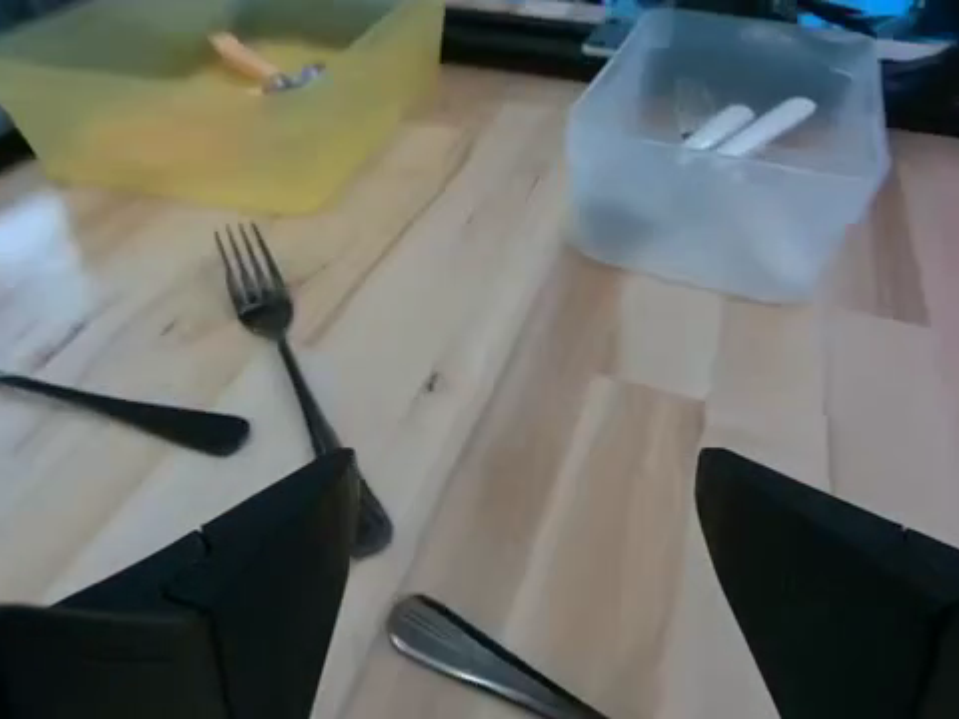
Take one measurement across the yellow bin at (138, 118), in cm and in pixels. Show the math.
Actual size ~ 22.4 cm
Edge pixels: (4, 106), (408, 106)
Size in pixels = 408 - 4 = 404 px
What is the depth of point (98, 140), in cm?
33.4
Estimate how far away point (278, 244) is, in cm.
32.3
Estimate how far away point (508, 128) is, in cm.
41.7
